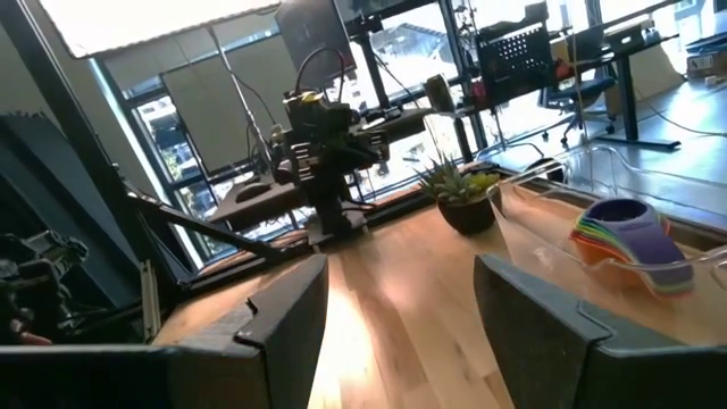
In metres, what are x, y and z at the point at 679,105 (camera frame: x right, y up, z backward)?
(2.983, 0.971, -3.513)

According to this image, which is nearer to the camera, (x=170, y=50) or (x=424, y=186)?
(x=424, y=186)

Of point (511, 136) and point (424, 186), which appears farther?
point (511, 136)

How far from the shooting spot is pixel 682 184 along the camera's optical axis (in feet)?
7.317

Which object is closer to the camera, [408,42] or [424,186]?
[424,186]

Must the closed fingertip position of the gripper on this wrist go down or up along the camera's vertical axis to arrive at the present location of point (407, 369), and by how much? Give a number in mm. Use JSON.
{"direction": "down", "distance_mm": 149}

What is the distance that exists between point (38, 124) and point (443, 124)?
9.998 feet

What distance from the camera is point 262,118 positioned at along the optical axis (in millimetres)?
3393

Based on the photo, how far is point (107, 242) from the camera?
2665 mm

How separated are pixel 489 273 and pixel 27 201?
9.690 feet

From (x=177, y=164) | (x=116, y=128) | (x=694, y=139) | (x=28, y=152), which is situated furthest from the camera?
(x=177, y=164)

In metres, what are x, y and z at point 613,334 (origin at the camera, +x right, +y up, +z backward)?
(0.041, -0.022, -0.061)

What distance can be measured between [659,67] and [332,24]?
406.9 centimetres

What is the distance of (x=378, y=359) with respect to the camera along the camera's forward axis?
40.3 cm

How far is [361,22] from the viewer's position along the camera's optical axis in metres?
1.365

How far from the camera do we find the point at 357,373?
1.292ft

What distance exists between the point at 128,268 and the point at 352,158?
2.877 meters

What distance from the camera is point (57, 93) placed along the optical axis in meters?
0.634

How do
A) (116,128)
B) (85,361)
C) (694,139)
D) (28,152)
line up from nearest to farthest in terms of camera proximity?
(85,361) → (28,152) → (694,139) → (116,128)

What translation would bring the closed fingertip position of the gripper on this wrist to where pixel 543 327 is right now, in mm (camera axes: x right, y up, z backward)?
(23, -5, 38)

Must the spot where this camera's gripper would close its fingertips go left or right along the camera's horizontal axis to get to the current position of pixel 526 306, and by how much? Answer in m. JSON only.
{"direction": "right", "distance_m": 0.022}

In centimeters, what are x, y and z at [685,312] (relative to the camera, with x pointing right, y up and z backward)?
(26.0, -8.9, -30.1)

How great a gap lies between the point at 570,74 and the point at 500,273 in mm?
2999

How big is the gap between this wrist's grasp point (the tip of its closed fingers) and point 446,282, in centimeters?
40.8

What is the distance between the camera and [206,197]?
11.892 ft

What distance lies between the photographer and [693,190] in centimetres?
212.3

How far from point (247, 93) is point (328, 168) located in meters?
3.084
